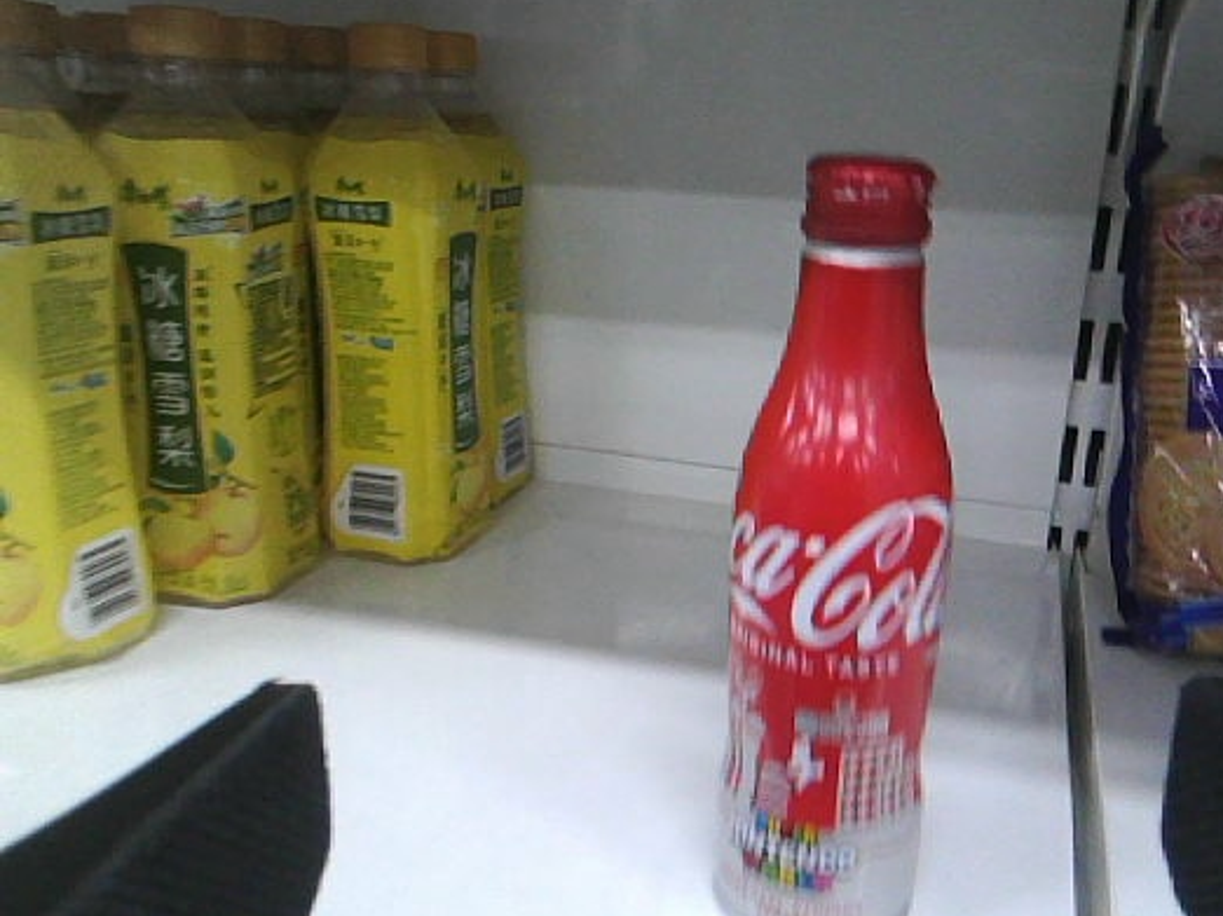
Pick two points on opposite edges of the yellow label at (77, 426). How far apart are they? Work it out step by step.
Physical size ~ 17.0 cm
Opposite edges: (77, 137), (77, 659)
Size in the image = 659 - 137 = 522 px
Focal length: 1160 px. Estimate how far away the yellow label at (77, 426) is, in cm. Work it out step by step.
Distance = focal length * physical size / size in the image = 1160 * 17.0 / 522 = 37.8 cm
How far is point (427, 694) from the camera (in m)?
0.392
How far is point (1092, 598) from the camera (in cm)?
49.5
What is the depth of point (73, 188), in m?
0.369
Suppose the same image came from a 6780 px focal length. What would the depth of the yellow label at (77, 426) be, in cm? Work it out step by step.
Distance = focal length * physical size / size in the image = 6780 * 17.0 / 522 = 220.8 cm
